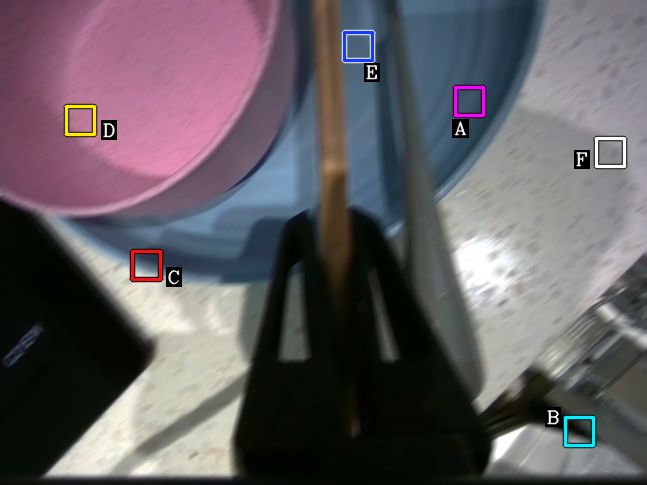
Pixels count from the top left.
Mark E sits 6.5 inches from the camera.
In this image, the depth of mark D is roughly 6.5 inches.
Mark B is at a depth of 29.1 inches.
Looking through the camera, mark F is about 6.5 inches away.
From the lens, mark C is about 6.1 inches away.
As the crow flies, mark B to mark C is 32.1 inches.
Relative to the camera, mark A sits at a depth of 5.9 inches.
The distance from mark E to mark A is 1.8 inches.
